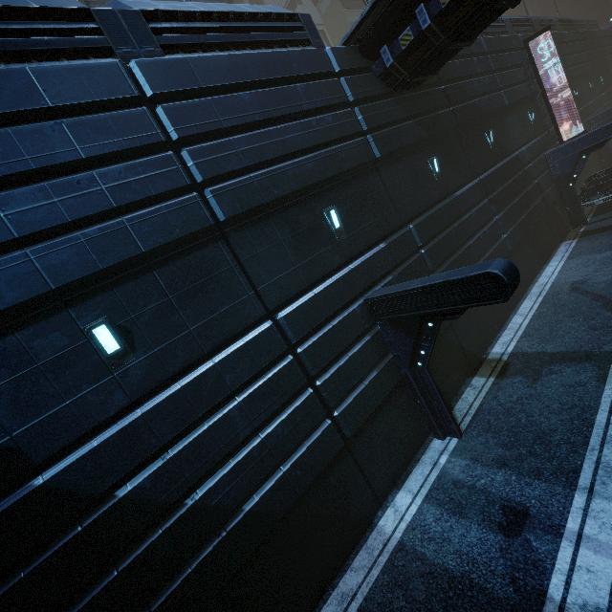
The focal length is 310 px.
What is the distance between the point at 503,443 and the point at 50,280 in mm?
10651

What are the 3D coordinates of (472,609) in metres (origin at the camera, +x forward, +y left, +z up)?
(5.44, -2.97, -5.40)

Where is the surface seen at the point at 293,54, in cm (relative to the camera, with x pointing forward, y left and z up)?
(845, 36, 693)

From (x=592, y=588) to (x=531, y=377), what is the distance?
5833mm

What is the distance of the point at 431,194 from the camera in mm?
11531

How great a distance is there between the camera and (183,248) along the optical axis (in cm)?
633

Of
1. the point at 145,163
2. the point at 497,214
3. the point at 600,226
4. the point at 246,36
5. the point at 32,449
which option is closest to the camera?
the point at 32,449

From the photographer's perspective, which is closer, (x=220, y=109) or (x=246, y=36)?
(x=220, y=109)

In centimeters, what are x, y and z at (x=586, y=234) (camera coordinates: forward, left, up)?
(1716, -1574, 399)

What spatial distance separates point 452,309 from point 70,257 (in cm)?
737

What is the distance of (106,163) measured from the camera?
5.79 meters

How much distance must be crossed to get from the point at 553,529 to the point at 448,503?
2053 millimetres

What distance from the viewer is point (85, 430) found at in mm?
5066

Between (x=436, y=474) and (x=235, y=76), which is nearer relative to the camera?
(x=235, y=76)

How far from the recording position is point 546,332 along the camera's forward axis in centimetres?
1129

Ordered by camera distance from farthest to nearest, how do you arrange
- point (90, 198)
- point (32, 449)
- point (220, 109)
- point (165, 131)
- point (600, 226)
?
1. point (600, 226)
2. point (220, 109)
3. point (165, 131)
4. point (90, 198)
5. point (32, 449)

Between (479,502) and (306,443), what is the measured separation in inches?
166

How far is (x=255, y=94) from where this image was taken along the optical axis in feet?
24.9

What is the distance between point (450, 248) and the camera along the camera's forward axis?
11.3 m

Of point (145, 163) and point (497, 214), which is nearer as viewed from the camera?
point (145, 163)

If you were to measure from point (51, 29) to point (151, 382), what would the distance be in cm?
702

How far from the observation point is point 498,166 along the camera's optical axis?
14.5m

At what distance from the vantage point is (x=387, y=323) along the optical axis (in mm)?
8336
